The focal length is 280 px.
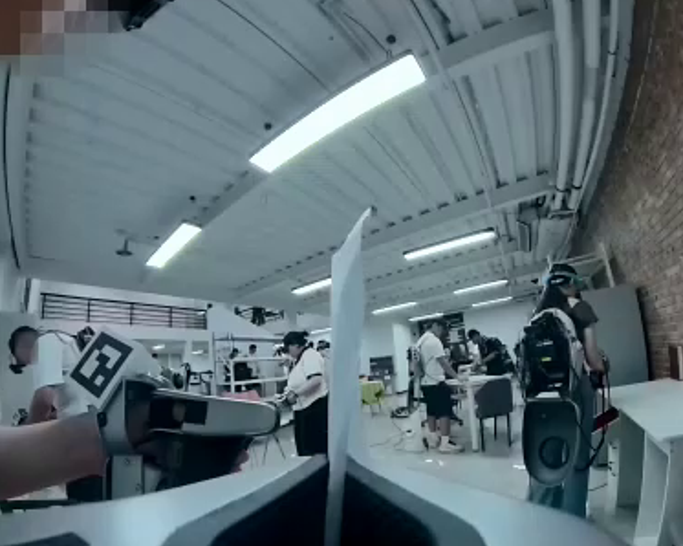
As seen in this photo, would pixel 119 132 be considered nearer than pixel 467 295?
Yes

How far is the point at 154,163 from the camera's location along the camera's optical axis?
208.0 cm

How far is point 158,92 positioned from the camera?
1.52m

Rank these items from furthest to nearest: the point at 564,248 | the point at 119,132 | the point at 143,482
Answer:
the point at 564,248, the point at 119,132, the point at 143,482

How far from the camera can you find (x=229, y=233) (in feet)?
11.07

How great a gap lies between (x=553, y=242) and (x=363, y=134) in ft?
11.43

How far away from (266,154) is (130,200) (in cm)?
170.1

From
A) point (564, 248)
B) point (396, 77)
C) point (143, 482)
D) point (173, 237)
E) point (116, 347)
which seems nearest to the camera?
point (143, 482)

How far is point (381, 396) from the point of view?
4220 millimetres

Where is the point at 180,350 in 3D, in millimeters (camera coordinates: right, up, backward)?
(-2802, -1274, -4221)

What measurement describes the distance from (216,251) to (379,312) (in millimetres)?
2714

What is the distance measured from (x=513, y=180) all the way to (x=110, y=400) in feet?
12.12

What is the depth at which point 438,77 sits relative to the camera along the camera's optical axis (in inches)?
59.74

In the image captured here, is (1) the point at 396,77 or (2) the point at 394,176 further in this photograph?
(2) the point at 394,176

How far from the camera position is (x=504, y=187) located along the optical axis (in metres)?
3.01

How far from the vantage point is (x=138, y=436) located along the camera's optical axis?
0.17 metres

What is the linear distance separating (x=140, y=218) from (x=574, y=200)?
4696mm

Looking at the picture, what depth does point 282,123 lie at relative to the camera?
201.7 cm

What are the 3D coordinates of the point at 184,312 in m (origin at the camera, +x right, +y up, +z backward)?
(-2.758, -0.621, -4.397)

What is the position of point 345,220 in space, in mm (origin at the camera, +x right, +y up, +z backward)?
(46, 658, -3496)

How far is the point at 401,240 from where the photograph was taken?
3.73 meters

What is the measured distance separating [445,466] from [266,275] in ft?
12.61

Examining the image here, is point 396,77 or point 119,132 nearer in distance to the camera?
point 396,77
